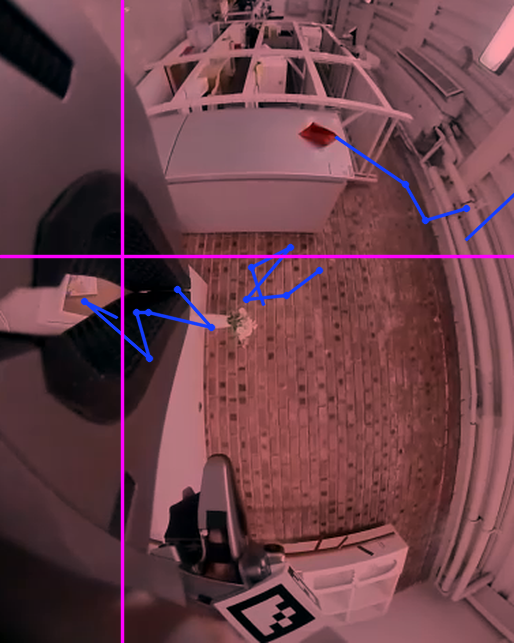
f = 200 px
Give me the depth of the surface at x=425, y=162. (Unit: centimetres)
Approximately 108.6 cm.
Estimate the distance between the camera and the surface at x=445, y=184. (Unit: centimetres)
Somewhere near 102.3 cm.
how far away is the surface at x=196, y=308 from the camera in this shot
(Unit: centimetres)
Depth: 115.5 cm.
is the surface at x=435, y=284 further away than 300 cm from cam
nope
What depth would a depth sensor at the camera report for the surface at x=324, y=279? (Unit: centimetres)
126.6 cm or so.
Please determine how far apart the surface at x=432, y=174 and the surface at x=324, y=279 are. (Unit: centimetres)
Somewhere around 132.8 cm.
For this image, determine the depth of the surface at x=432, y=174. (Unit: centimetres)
It's about 103.0 cm away.
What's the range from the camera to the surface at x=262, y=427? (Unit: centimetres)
120.7 cm from the camera.
